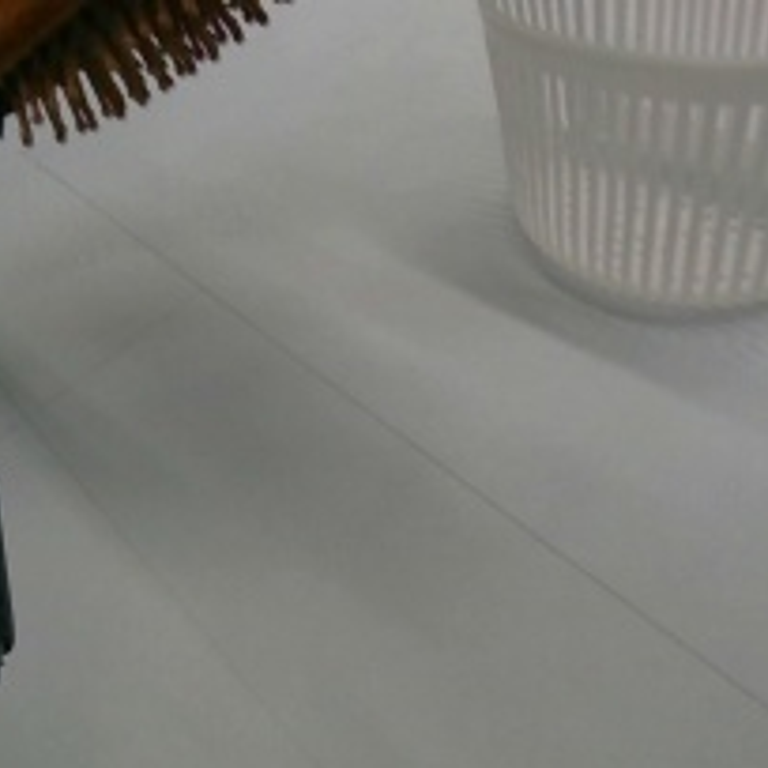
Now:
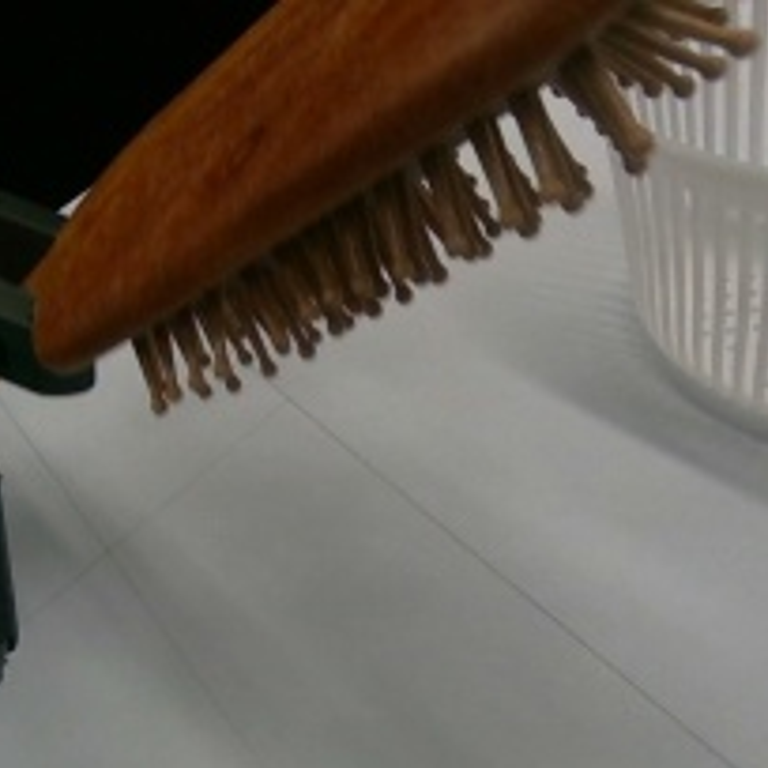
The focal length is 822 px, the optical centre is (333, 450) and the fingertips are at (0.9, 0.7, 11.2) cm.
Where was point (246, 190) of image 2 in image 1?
out of view
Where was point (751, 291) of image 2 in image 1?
[596, 170]
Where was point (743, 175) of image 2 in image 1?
[595, 55]
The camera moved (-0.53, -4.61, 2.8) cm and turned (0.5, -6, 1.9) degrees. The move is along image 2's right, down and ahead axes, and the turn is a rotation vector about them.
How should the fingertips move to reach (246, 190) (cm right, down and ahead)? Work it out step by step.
Match in image 1: out of view, so can't triangulate
Depth ≈ 11.0 cm
Right of the camera = (x − centre x) × depth ÷ focal length = (246 − 333) × 11.0 ÷ 822 = -1.2 cm
Down from the camera = (y − centre y) × depth ÷ focal length = (190 − 450) × 11.0 ÷ 822 = -3.5 cm
Offset = (right, down, depth) − fingertips = (-1.2, -3.5, 11.0) − (0.9, 0.7, 11.2) = (-2.1, -4.2, -0.2) cm
If I closed now, would that point be between the fingertips? no
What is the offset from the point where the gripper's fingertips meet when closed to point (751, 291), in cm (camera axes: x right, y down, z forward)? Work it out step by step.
Match in image 1: (596, 170)
Lens distortion: small
With the camera's turn undone = (596, 170) rotated by (-0.5, 6, -1.9) degrees = (684, 157)
Disparity in y = 157 − 291 = -134 px
Pixels from centre = 157 − 450 = -293 px
Depth = (focal length × move down − pixels from centre × move ahead) ÷ disparity = (822 × (-4.61) − (-293) × 2.8) ÷ (-134) = (-3789.42 − (-820.4)) ÷ (-134) = -2969.02 ÷ (-134) = 22.2 cm
Right of the camera = (x − centre x) × depth ÷ focal length = (751 − 333) × 22.2 ÷ 822 = 11.3 cm
Down from the camera = (y − centre y) × depth ÷ focal length = (291 − 450) × 22.2 ÷ 822 = -4.3 cm
Offset = (right, down, depth) − fingertips = (11.3, -4.3, 22.2) − (0.9, 0.7, 11.2) = (10.4, -5.0, 11.0) cm
If I closed now, would that point be between the fingertips? no
